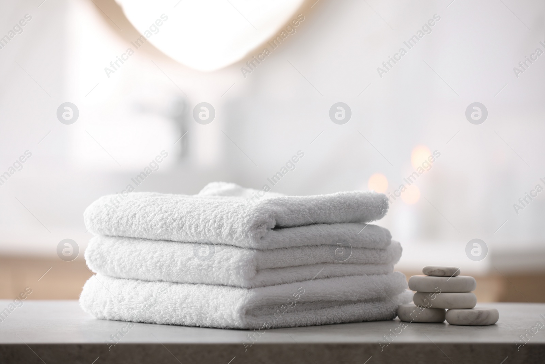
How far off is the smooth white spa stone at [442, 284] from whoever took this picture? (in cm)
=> 72 cm
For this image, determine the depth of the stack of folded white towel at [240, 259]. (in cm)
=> 65 cm
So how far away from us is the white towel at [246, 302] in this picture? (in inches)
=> 25 in
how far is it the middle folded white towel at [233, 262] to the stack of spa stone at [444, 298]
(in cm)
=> 21 cm
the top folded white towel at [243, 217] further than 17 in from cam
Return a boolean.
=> True
